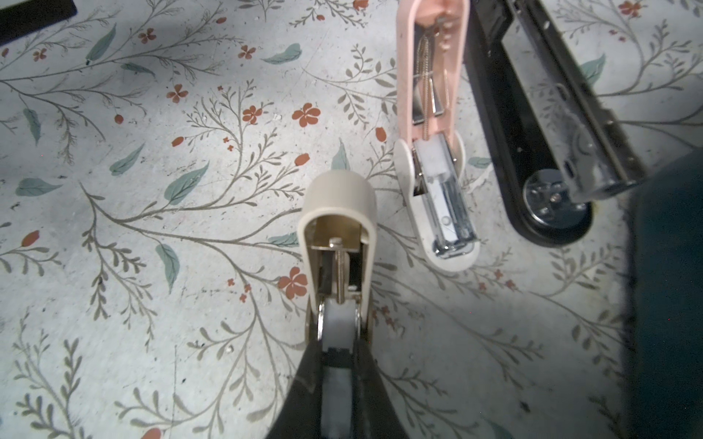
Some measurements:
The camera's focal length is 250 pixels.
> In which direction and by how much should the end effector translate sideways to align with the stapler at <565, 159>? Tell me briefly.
From here, 9.9 cm to the right.
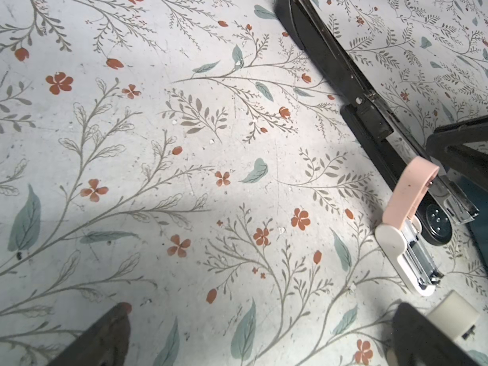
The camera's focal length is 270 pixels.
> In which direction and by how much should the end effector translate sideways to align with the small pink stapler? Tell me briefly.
From here, 11.0 cm to the right.
